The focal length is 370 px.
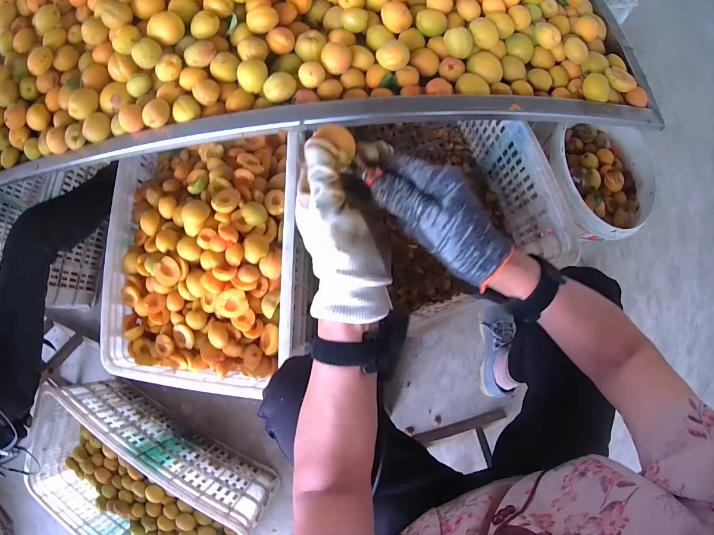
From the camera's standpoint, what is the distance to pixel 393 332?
34.1cm

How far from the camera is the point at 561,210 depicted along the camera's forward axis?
0.541 meters

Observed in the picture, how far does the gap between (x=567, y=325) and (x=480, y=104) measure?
0.257 metres

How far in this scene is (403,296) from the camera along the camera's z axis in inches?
29.23

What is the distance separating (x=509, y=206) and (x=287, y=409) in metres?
0.609

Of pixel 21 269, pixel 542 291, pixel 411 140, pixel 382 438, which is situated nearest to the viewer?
pixel 542 291

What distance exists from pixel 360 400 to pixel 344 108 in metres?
0.300

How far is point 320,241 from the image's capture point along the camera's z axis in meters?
0.279

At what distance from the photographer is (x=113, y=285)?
1.794 feet

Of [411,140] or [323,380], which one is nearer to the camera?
[323,380]

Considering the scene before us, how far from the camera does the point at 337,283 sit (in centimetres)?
27.9

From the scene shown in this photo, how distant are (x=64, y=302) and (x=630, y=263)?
141.8 cm

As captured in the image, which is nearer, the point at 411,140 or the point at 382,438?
the point at 382,438

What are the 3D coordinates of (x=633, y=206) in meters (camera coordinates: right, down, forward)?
(0.557, -0.102, 0.565)

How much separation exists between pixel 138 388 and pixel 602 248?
3.968ft

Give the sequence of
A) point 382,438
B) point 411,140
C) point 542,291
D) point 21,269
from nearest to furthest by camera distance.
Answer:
point 542,291 → point 382,438 → point 21,269 → point 411,140

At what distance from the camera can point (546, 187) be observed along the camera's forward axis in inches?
22.06

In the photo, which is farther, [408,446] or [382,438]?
[408,446]

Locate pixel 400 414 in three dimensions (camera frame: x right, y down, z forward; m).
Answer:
(0.104, 0.324, 0.760)

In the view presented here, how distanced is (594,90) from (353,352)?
0.445m

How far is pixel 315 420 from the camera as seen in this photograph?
0.297m

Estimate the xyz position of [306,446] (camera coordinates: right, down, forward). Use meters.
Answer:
(-0.040, 0.162, 0.299)

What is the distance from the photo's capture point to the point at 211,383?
522 millimetres
